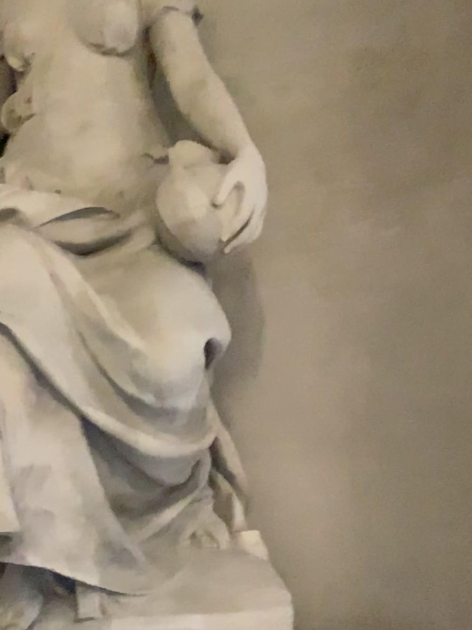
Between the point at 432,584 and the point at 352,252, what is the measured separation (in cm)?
137

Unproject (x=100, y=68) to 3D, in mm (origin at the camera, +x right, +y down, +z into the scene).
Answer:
(-504, -914, 3134)

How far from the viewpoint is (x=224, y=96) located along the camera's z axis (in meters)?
3.01

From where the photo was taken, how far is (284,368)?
12.2ft

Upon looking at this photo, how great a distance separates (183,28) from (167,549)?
191 cm

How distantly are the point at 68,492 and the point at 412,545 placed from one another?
154 centimetres

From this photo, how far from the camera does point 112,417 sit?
2631mm

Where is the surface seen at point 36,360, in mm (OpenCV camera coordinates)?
(-582, 133, 2452)

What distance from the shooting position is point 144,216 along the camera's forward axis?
2880 mm

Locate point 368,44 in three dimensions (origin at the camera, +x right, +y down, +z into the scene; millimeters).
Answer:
(554, -1136, 3610)

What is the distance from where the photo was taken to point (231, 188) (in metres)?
2.69

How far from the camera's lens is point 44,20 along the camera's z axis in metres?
3.19

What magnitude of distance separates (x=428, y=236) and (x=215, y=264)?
896mm

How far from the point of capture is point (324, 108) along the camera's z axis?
3697 millimetres

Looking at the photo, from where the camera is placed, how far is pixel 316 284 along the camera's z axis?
12.1 ft

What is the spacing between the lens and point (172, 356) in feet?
8.52
